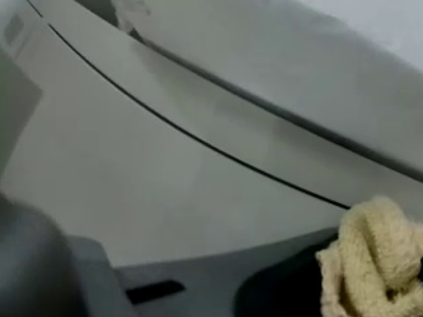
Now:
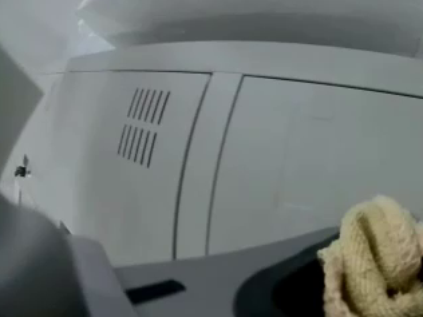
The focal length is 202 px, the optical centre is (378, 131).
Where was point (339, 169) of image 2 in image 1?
out of view
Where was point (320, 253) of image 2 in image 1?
on the gripper
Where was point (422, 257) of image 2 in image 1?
on the gripper
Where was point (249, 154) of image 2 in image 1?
out of view
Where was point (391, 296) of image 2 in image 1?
on the gripper
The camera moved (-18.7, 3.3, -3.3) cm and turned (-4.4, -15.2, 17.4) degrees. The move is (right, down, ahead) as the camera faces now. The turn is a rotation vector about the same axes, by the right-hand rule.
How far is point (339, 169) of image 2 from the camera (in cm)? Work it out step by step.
In image 1: out of view, so can't triangulate
Estimated depth: about 12.1 cm
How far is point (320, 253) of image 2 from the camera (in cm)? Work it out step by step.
In image 1: it moves with the camera, so can't triangulate
Estimated depth: about 8.0 cm
